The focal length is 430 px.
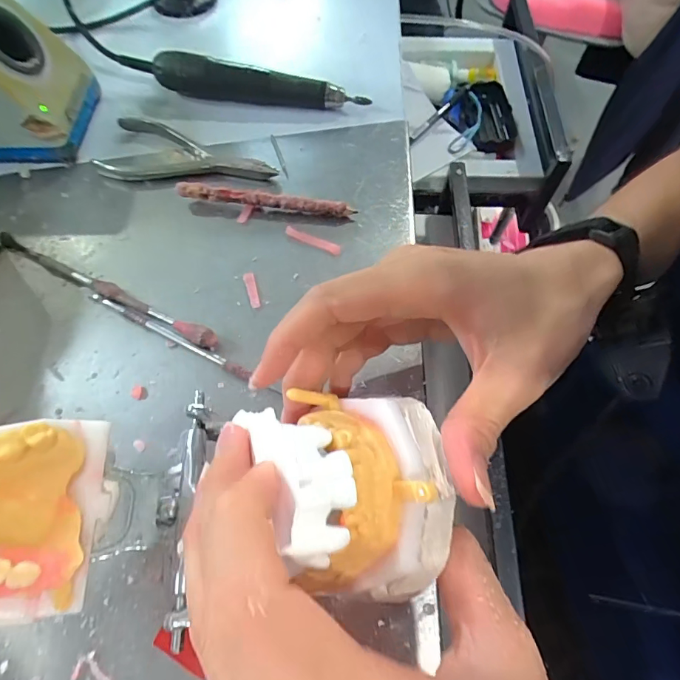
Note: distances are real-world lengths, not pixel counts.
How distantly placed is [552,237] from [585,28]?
1.271 m

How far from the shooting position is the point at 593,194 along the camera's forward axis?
1136 mm

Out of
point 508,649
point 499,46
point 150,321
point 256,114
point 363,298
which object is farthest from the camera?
point 499,46

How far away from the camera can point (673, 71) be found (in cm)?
84.3

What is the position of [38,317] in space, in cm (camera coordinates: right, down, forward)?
(-18.5, -1.4, 26.3)

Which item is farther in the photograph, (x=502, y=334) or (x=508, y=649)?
(x=502, y=334)

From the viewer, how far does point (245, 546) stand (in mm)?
89

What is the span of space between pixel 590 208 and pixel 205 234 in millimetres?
1204

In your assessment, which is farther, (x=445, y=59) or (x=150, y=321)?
(x=445, y=59)

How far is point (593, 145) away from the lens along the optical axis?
100.8 cm

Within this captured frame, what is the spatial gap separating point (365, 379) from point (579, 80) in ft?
5.500

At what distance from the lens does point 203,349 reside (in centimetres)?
24.6

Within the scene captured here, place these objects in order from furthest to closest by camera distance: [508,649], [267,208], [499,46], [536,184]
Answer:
[499,46] → [536,184] → [267,208] → [508,649]

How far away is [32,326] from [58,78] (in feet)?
0.603

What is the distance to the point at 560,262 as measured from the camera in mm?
192

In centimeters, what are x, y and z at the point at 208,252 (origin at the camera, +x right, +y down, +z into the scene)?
(-8.6, -5.7, 28.1)

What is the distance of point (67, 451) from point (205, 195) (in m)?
0.191

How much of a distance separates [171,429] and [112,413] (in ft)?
0.117

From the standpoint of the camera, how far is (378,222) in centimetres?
29.3

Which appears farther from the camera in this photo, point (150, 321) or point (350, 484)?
point (150, 321)

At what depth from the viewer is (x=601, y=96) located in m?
1.503

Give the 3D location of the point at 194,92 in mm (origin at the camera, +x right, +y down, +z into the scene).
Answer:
(-117, -199, 345)

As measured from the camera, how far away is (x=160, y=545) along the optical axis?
0.183 meters
